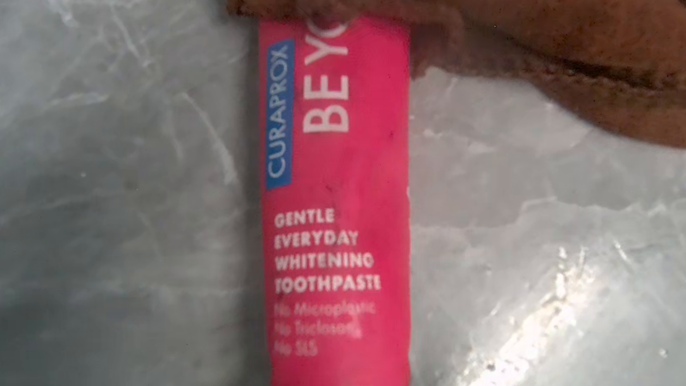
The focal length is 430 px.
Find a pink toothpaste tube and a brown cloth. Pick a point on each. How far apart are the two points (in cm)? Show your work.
Pink toothpaste tube: at (333, 224), depth ≈ 8.4 cm
Brown cloth: at (619, 1), depth ≈ 9.4 cm
Gap across the image ≈ 7.8 cm
Depth gap = 9.4 - 8.4 = 1.0 cm
Total distance = √(gap across the image² + depth gap²) = √(7.8² + 1.0²) = 7.9 cm
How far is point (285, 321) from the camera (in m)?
0.08
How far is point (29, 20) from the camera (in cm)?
11.0
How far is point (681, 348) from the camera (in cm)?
10.7
